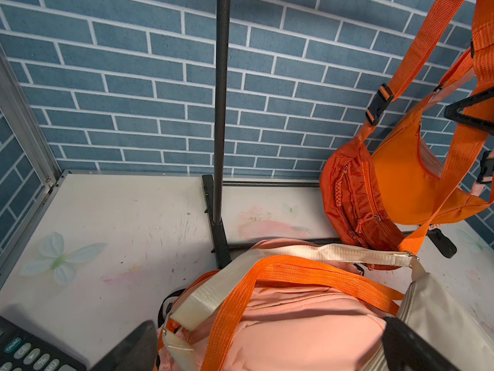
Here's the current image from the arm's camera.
To help someone find the orange strap at [281, 268], should I tell them to look right of the calculator at [0, 352] in the image?

yes

On a mirror-reversed display of this view, which side of the orange strap at [281, 268] would the calculator at [0, 352] show up on, right or left?

right

